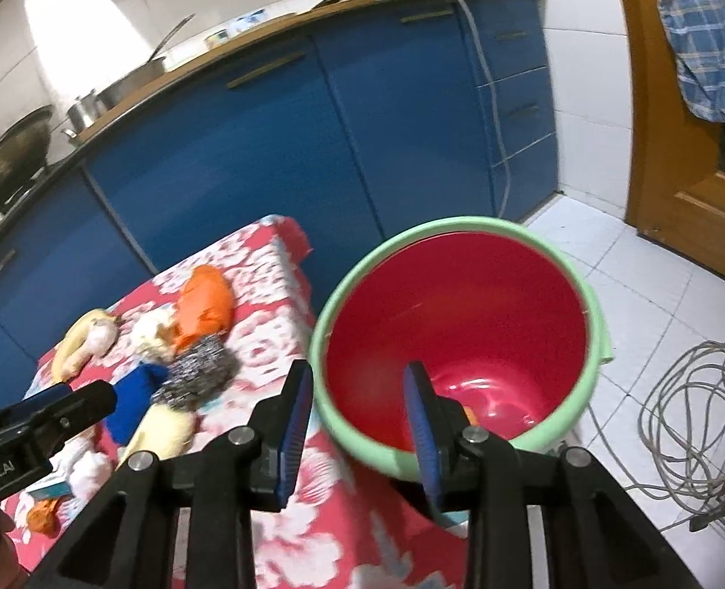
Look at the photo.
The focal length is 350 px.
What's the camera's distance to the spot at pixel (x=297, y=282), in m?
0.40 m

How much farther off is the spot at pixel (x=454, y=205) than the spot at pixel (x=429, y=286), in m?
0.50 m

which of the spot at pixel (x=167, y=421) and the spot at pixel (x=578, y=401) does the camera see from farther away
the spot at pixel (x=167, y=421)

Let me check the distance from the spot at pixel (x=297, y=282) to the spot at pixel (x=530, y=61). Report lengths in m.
0.96 m

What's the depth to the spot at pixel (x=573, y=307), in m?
0.25 m

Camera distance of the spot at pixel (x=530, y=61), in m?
0.76 m

